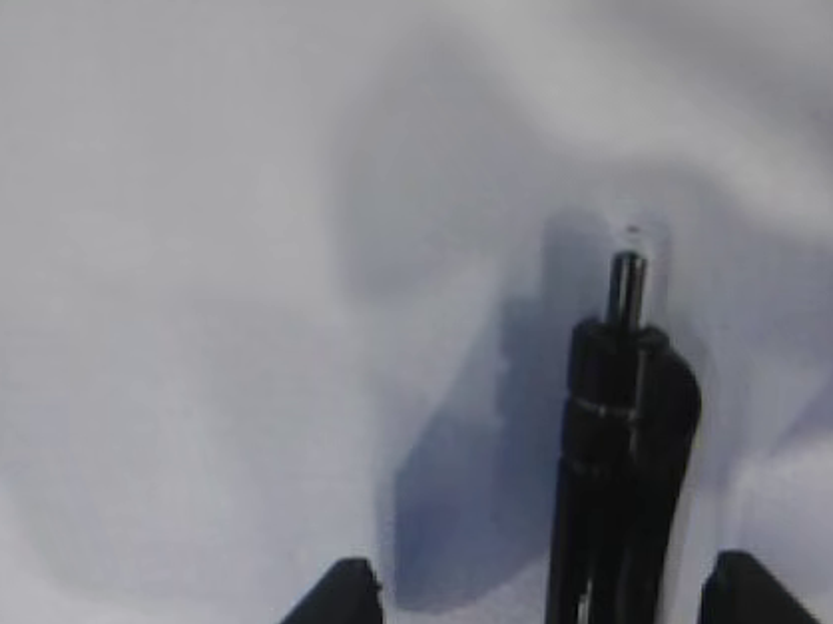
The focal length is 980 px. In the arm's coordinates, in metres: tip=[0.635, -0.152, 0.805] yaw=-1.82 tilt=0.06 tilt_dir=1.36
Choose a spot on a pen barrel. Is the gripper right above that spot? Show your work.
Pen barrel: pixel (604, 575)
Going straight down, the gripper lands at: (534, 577)
Gap right in the image ≈ 0.009 m
Gap up in the image ≈ 0.002 m
Image right, in the arm's axes = (cos(yaw), sin(yaw)) = (cos(-1.82), sin(-1.82)) = (-0.247, -0.969)
Image up, in the arm's axes = (-sin(yaw), cos(yaw)) = (0.969, -0.247)
Move = gap right × image right + gap up × image up = 0.009 × (-0.247, -0.969) + 0.002 × (0.969, -0.247) = (0.000, -0.009) m
New position = tip + move = (0.635, -0.152) + (0.000, -0.009) = (0.635, -0.161) m
Length of the move = √(0.000² + (-0.009)²) = 0.009 m
Lined up (within 0.02 m)? 0.009 < 0.02, so yes
